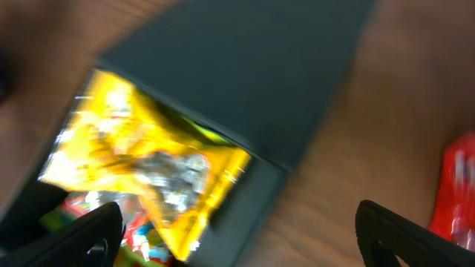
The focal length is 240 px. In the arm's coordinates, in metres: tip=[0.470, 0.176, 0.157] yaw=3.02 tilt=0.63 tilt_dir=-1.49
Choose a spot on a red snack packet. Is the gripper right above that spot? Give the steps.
Red snack packet: pixel (453, 223)
Going straight down, the gripper lands at: (258, 194)
Gap right in the image ≈ 0.167 m
Gap up in the image ≈ -0.022 m
Image right, in the arm's axes = (cos(yaw), sin(yaw)) = (cos(3.02), sin(3.02)) = (-0.993, 0.121)
Image up, in the arm's axes = (-sin(yaw), cos(yaw)) = (-0.121, -0.993)
Move = gap right × image right + gap up × image up = 0.167 × (-0.993, 0.121) + (-0.022) × (-0.121, -0.993) = (-0.163, 0.042) m
Goal = tip + move = (0.470, 0.176) + (-0.163, 0.042) = (0.307, 0.218) m
Length of the move = √((-0.163)² + 0.042²) = 0.168 m
Lined up (within 0.02 m)? 0.168 ≥ 0.02, so no
